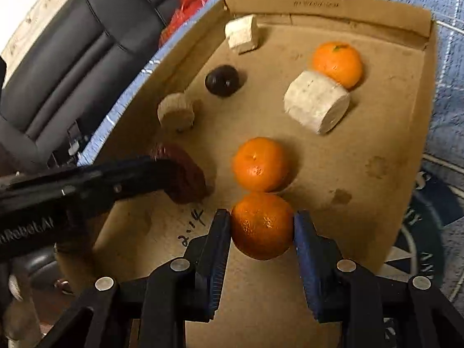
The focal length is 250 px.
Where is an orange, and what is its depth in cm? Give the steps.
Location: (262, 218)
Endpoints: (262, 192), (262, 260)
Size in the image = 260 − 192 = 68 px
Real size ≈ 3.4 cm
Depth = focal length × real size / size in the image = 250 × 3.4 / 68 = 12.5 cm
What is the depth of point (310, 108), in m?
0.14
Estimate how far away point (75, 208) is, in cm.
7.9
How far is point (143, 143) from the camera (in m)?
0.21
